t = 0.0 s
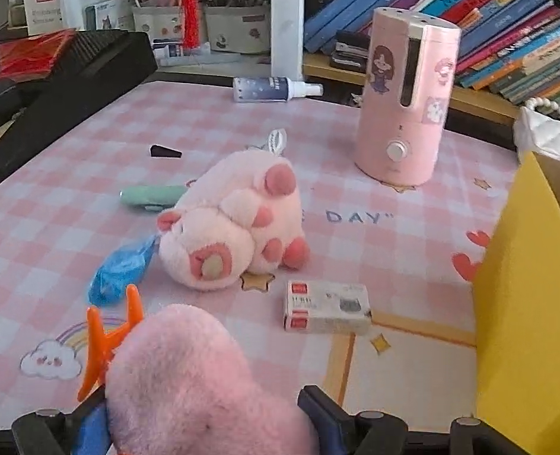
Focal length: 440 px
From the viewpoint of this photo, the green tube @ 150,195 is 35.7 cm away.
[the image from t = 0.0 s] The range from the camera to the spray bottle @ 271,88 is 57.1 cm.
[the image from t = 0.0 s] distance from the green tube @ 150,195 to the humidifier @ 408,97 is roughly 24.2 cm
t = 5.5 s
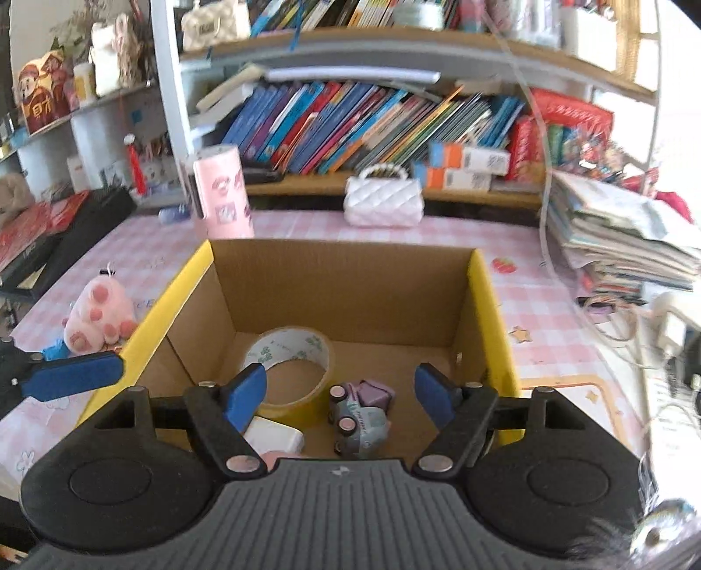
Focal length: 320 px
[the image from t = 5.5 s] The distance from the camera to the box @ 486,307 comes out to 20.8 cm.
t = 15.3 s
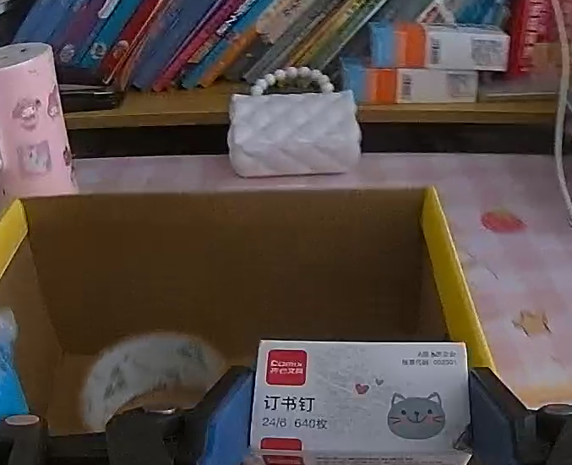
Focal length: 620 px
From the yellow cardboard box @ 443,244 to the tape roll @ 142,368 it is 19.0 cm.
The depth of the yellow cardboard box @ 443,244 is 29.7 cm.
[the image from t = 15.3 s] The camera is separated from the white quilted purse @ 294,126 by 59.9 cm.
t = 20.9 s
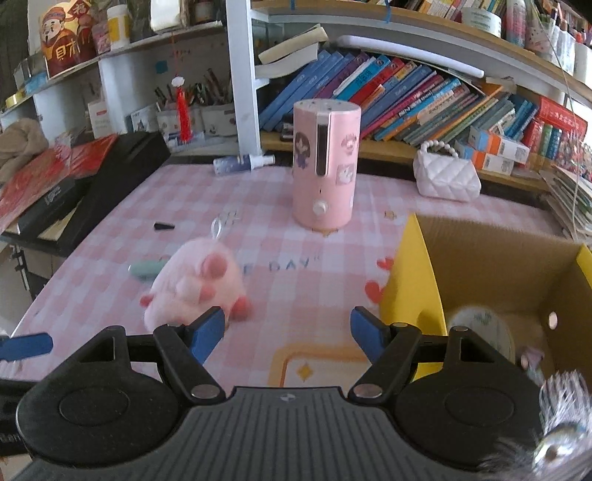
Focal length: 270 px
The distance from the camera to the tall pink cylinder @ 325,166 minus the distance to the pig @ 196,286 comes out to 8.5 cm.
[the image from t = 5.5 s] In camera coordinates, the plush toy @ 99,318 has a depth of 31.3 cm.
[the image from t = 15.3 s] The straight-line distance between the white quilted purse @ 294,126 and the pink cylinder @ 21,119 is 25.7 cm.
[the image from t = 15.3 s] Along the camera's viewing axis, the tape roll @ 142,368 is 36.3 cm out.
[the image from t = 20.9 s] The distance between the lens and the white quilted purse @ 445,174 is 41.6 cm.
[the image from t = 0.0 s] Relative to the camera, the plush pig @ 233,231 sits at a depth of 27.7 cm.
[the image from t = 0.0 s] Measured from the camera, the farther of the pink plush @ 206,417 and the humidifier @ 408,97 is the humidifier.
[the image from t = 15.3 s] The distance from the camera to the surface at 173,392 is 37.4 cm.
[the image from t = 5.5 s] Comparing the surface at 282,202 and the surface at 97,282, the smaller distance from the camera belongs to the surface at 97,282.
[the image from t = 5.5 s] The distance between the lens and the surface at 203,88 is 58.3 cm.
